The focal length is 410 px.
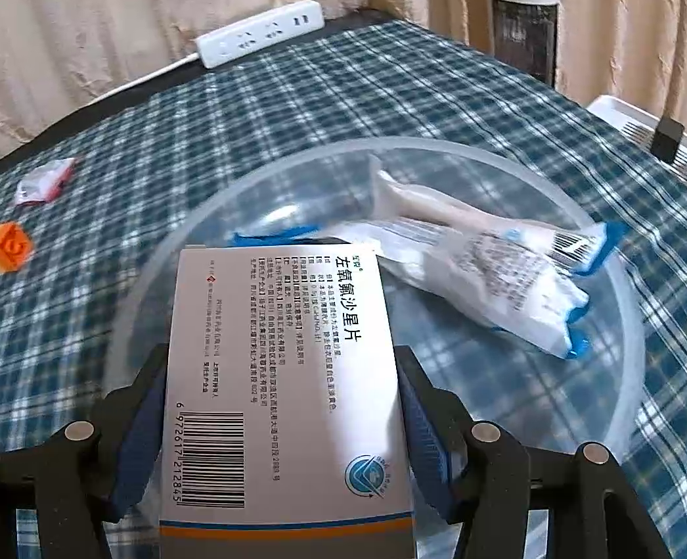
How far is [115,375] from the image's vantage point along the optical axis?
148 mm

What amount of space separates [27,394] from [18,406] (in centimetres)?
1.1

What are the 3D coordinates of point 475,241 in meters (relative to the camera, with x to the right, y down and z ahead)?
(0.053, -0.014, 0.153)

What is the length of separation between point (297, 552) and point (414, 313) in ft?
0.410

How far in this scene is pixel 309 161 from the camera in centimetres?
22.4

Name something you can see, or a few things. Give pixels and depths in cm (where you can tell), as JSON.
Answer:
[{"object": "clear plastic bowl", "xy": [622, 326]}, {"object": "white medicine box", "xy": [287, 405], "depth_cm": 10.0}]

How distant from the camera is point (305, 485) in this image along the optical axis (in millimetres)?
88

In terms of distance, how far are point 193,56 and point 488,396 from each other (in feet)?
1.766

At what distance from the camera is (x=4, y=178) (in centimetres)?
40.6

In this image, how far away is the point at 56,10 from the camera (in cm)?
34.5

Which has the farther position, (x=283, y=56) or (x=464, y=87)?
(x=283, y=56)

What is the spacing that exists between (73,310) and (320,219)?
17.2cm

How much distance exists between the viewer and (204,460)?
0.088m

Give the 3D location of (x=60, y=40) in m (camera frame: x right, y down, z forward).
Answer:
(-0.379, -0.327, 0.380)

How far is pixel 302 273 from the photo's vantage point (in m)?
0.122

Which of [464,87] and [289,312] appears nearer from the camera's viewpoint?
[289,312]

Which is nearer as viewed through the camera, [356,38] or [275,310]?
[275,310]

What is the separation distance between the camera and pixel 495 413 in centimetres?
15.1
